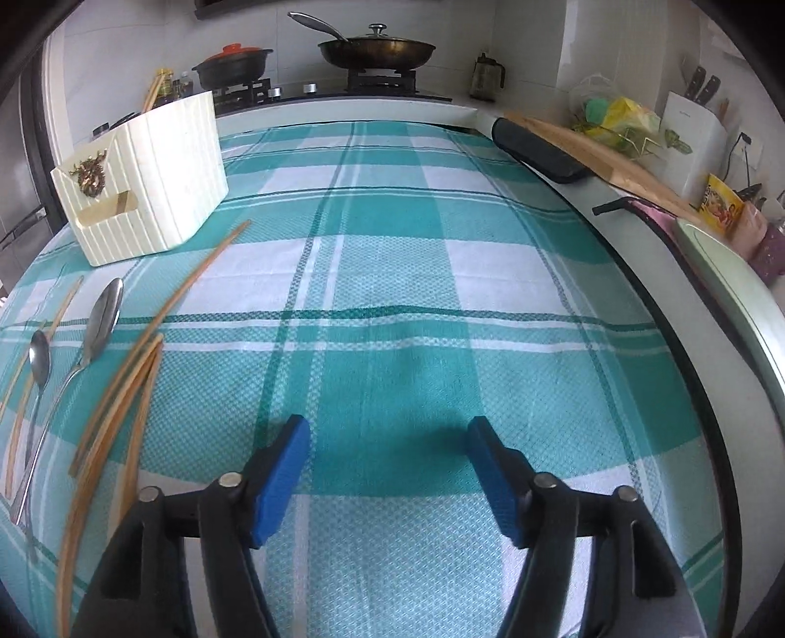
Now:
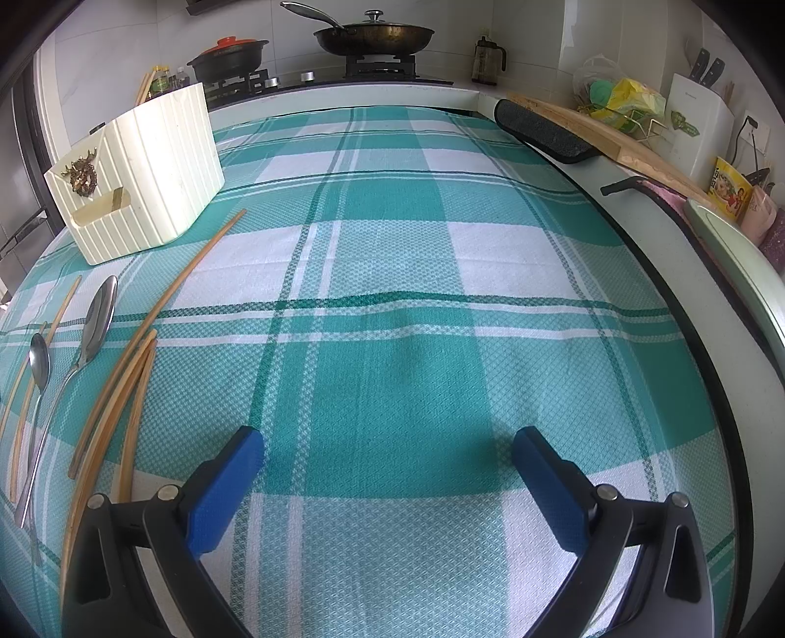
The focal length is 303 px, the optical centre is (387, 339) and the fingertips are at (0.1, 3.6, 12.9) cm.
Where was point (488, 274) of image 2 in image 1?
[483, 290]
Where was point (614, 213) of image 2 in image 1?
[605, 232]
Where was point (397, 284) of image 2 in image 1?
[398, 299]
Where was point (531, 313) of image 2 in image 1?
[523, 328]
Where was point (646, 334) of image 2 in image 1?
[633, 348]
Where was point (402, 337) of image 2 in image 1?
[403, 348]
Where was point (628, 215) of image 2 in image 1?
[618, 234]
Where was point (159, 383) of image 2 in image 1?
[165, 385]
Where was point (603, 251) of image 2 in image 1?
[592, 269]
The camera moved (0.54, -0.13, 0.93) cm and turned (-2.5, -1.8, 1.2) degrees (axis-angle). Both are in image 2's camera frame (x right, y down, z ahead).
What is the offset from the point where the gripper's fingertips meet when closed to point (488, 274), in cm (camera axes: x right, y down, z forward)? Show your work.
In image 1: (483, 290)
Lens distortion: small
Corrected for the turn = (483, 290) rotated by (2.5, 1.8, -1.2) degrees = (493, 274)
Shift in x = 493 - 488 = 5 px, too small to triangulate
Estimated depth ~ 16.7 cm
Right of the camera ~ 6.0 cm
Down from the camera ~ -3.8 cm
From the fingertips = (right, down, depth) - fingertips = (6.0, -3.8, 16.7) - (0.1, 3.6, 12.9) = (5.9, -7.4, 3.8) cm
Would the fingertips close on that exact spot? no
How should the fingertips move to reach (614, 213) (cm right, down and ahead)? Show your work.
In image 1: (605, 232)
Lens distortion: too large to triangulate
Estimated depth ~ 19.8 cm
Right of the camera ~ 20.7 cm
Down from the camera ~ -11.4 cm
From the fingertips = (right, down, depth) - fingertips = (20.7, -11.4, 19.8) - (0.1, 3.6, 12.9) = (20.6, -15.0, 6.9) cm
Would the fingertips close on that exact spot? no
